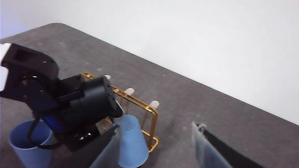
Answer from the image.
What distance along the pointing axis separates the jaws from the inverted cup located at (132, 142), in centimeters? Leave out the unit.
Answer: 29.4
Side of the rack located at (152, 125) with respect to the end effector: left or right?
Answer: left
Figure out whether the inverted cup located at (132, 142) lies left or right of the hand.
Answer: left
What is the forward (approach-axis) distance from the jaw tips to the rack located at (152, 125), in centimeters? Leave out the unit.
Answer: 35.0
